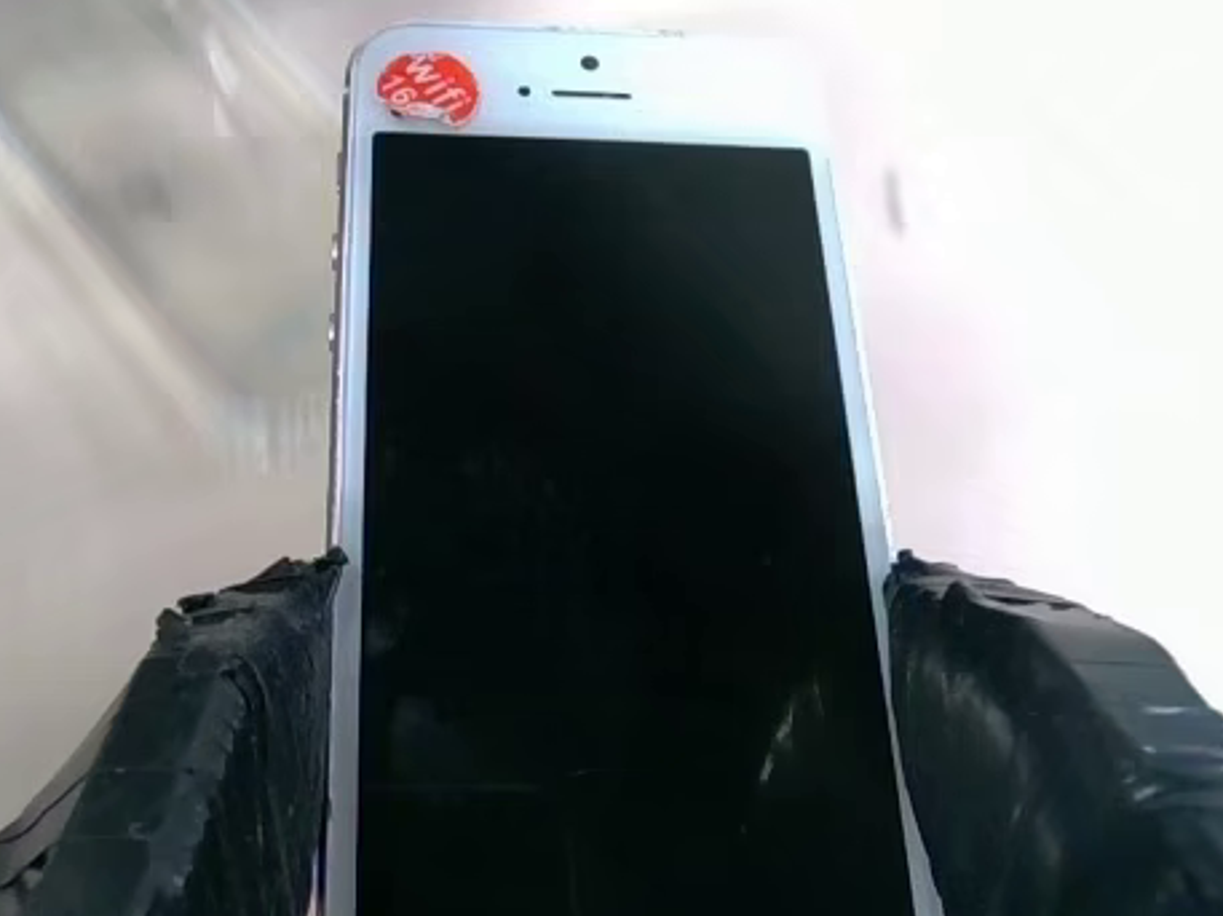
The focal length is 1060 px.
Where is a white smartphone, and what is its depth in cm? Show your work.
Location: (619, 577)
Endpoints: (341, 595), (881, 595)
Size in pixels = 881 - 341 = 540 px
Actual size ≈ 5.1 cm
Distance = focal length * actual size / size in pixels = 1060 * 5.1 / 540 = 10.0 cm
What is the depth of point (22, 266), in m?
0.187
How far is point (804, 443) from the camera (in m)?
0.107
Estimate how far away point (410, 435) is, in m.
0.104
